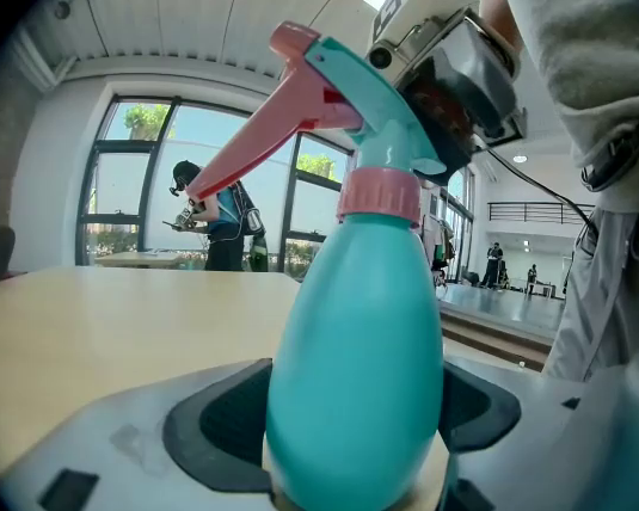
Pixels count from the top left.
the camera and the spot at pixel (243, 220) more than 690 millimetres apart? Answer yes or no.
yes
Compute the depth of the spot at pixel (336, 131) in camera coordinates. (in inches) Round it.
around 92 inches
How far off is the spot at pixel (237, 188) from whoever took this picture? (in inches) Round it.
around 51 inches
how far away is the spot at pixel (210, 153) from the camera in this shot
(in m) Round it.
around 2.00 metres
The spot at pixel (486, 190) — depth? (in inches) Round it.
around 222 inches
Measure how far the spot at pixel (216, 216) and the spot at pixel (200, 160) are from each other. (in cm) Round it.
around 142 centimetres
